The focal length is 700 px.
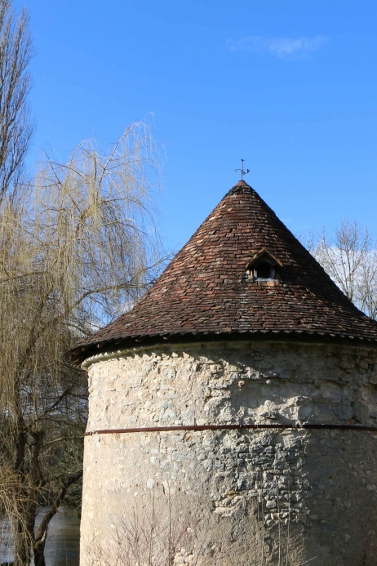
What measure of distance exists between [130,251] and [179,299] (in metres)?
3.98

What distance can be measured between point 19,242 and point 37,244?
319 mm

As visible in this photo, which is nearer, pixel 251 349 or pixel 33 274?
pixel 251 349

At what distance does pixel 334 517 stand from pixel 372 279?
1874 centimetres

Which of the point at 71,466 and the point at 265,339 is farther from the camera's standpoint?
the point at 71,466

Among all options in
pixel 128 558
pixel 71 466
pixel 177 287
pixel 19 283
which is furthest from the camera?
pixel 71 466

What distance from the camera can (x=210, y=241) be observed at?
10.8m

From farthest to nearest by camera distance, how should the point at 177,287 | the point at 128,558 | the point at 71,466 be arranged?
the point at 71,466 > the point at 177,287 > the point at 128,558

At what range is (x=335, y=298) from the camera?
10.3m

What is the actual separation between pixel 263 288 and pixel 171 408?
2.10 meters

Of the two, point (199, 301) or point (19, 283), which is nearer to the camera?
point (199, 301)

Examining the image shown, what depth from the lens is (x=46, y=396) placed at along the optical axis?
13282 millimetres

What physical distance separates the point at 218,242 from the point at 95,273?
342 cm

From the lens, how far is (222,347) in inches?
352

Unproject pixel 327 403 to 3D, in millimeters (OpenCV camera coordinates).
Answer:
(1793, 1556, 8947)

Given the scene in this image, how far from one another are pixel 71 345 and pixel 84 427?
6.43 ft

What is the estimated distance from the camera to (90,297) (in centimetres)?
1350

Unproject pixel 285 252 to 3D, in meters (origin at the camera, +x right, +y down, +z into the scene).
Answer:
(1.45, -0.45, 10.52)

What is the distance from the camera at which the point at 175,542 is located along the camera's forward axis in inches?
338

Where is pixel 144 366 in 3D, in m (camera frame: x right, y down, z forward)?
(-0.60, 1.12, 9.42)

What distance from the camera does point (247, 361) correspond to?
8.89m

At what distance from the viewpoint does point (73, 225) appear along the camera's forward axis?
1323 cm

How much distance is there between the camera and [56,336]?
12585 mm
